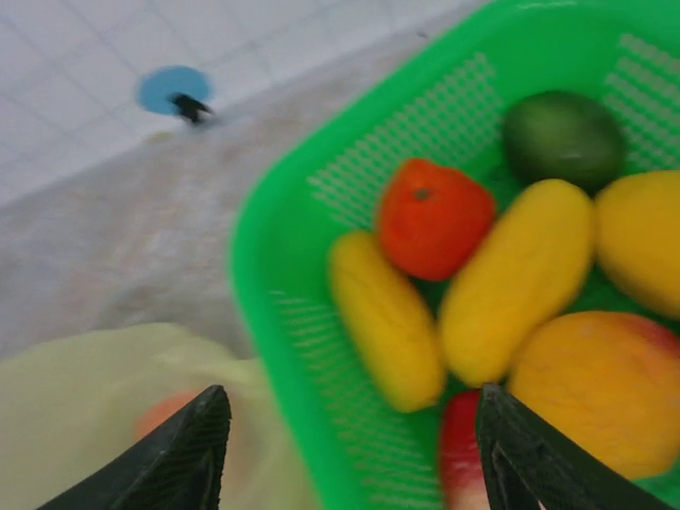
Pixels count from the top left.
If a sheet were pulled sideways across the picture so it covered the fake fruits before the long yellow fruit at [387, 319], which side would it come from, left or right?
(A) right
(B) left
A
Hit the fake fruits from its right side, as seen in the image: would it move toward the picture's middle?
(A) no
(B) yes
B
